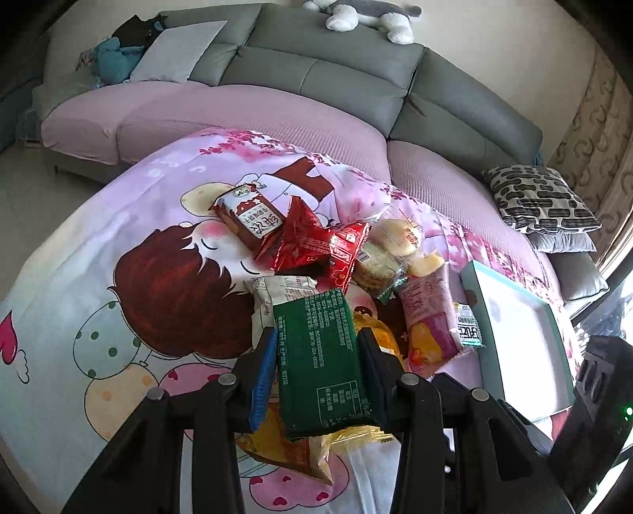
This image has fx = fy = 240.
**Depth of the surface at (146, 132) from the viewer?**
Approximately 43.0 cm

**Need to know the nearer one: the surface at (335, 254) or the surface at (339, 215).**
The surface at (335, 254)

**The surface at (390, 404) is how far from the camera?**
Approximately 7.1 cm

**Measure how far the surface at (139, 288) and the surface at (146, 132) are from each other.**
Approximately 54.8 cm

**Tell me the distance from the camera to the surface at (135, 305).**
Approximately 14.5 cm

